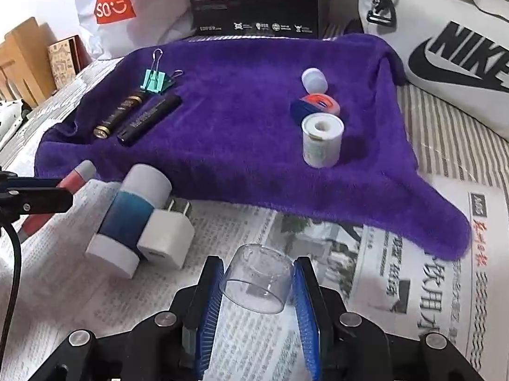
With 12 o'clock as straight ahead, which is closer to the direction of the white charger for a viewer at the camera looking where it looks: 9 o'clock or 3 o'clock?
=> 9 o'clock
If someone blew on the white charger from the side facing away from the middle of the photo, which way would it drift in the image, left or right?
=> right
